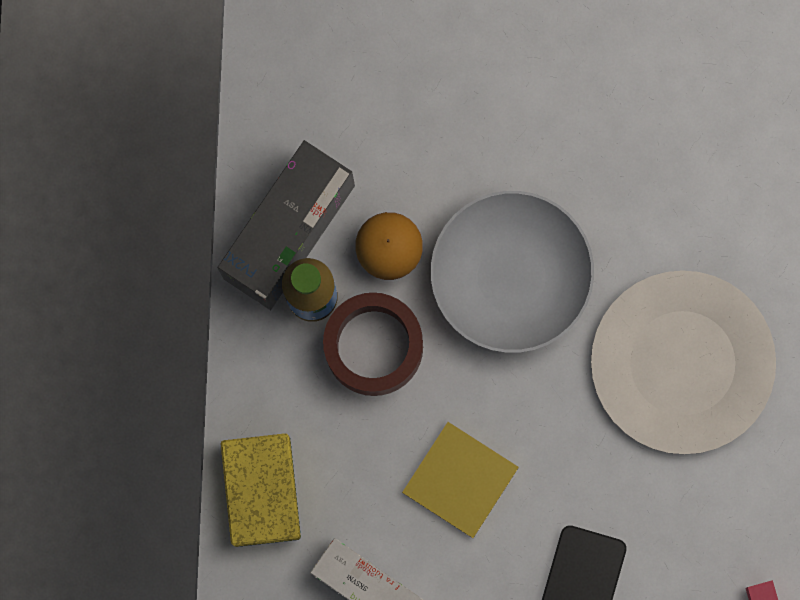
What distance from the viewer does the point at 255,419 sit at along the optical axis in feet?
10.85

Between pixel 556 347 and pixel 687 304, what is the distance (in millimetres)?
146

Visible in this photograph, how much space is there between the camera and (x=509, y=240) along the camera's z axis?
332.2 centimetres

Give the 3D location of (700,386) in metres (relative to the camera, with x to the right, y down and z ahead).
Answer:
(0.317, 0.091, 3.298)

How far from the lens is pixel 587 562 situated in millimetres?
3273

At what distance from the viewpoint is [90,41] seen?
407.9 centimetres

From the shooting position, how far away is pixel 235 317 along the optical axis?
10.895 feet

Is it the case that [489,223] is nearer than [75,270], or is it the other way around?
[489,223]

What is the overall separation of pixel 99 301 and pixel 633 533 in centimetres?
101.1

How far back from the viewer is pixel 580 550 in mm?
3274

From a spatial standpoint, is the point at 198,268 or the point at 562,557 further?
the point at 198,268

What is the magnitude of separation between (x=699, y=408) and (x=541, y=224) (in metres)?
0.26

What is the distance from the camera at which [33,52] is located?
4078mm

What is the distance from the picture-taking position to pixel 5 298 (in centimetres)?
403.8

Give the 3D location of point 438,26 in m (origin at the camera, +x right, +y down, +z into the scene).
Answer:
(0.041, -0.293, 3.357)

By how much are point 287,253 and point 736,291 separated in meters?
0.48

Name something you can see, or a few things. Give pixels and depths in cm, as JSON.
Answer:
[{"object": "plate", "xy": [683, 362], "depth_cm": 330.2}, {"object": "sponge", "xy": [260, 490], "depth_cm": 326.0}]
